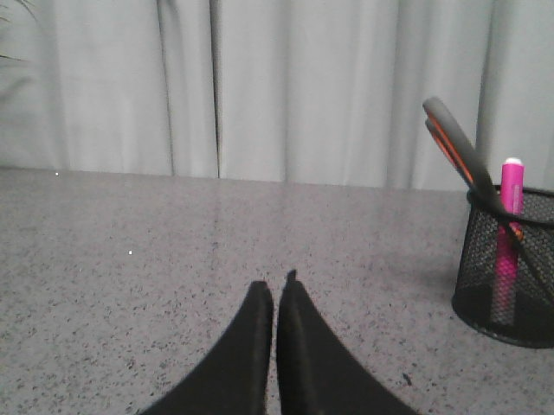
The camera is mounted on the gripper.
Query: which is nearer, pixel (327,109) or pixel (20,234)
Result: Pixel (20,234)
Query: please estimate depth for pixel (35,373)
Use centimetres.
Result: About 25.6 centimetres
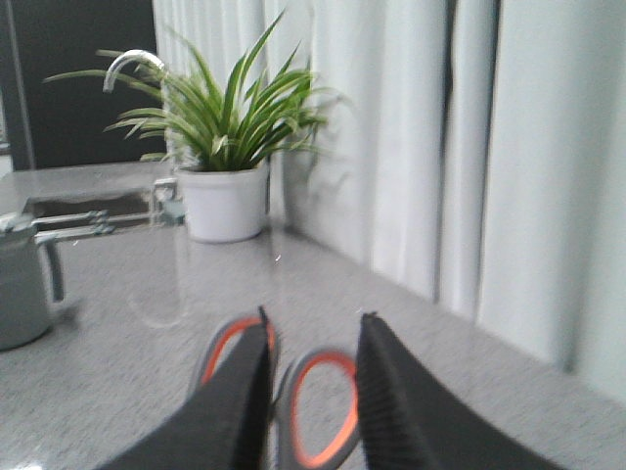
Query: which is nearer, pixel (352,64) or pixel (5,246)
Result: Pixel (5,246)
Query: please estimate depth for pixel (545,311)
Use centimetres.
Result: About 48.7 centimetres
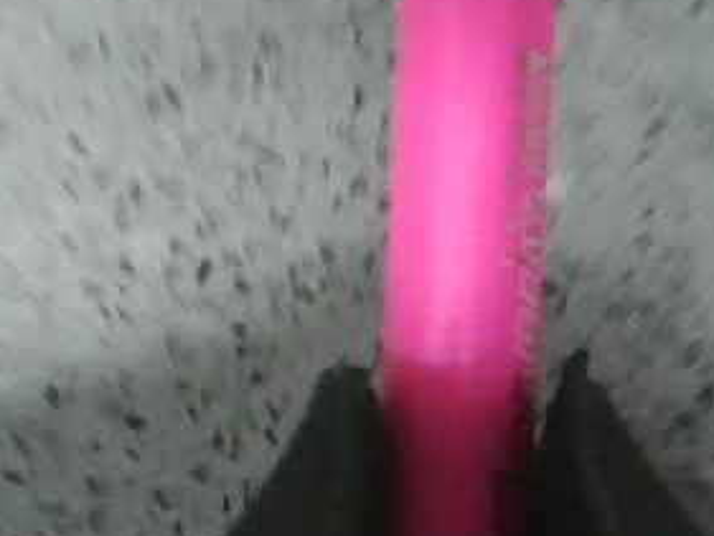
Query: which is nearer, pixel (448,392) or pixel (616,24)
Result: Pixel (448,392)
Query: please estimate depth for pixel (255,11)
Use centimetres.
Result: About 15.3 centimetres
